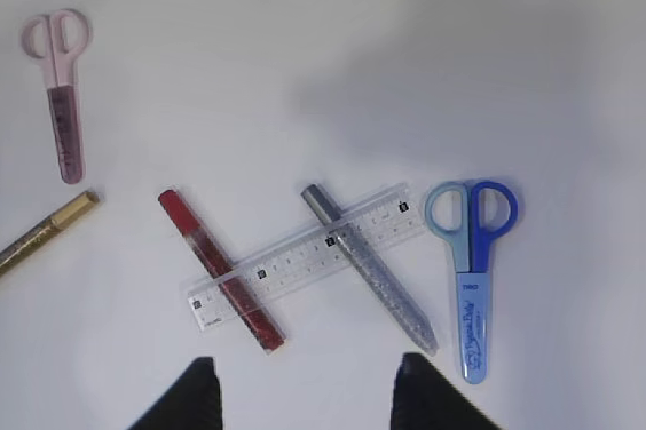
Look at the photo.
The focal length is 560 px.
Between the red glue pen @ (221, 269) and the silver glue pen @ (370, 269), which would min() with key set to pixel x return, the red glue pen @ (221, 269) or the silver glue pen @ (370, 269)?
the red glue pen
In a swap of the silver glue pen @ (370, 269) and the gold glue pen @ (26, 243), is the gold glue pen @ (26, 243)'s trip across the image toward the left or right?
right
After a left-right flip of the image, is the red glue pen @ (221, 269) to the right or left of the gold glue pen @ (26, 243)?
left
